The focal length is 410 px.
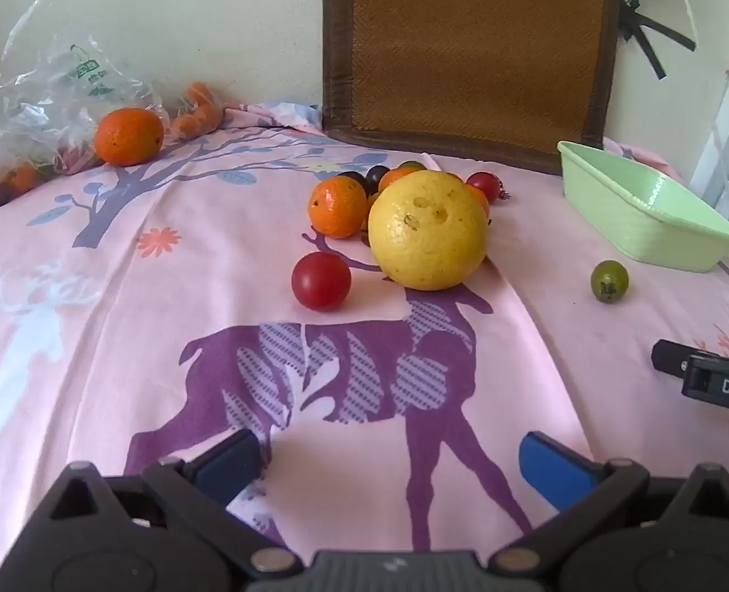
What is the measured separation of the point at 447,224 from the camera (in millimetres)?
198

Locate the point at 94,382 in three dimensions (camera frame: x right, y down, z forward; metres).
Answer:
(-0.125, 0.036, 0.158)

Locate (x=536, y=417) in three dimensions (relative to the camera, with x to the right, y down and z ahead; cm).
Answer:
(7.6, 5.3, 16.6)

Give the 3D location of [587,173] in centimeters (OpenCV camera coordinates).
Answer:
(19.5, -11.4, 32.1)

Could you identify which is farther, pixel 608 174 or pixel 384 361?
pixel 608 174

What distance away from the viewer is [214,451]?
0.107m

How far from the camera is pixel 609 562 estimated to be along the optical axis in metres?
0.047

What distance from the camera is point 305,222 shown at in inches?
10.87

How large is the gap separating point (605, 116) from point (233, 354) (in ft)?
1.886

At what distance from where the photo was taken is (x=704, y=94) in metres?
0.451

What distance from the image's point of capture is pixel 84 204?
0.944ft

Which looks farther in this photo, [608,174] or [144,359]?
[608,174]

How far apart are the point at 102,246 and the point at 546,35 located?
53.2 centimetres

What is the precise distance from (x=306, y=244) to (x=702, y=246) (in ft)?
1.065

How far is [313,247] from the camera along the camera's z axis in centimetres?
25.3

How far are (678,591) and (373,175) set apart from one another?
1.009 feet

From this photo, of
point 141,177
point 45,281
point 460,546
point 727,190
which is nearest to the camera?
point 460,546

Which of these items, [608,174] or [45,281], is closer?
[45,281]

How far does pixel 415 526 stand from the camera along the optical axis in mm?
128

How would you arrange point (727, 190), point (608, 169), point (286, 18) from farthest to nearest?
point (727, 190)
point (286, 18)
point (608, 169)

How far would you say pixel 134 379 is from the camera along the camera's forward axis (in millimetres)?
164

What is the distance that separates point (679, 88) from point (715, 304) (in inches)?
17.30

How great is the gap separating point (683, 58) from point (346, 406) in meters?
0.703
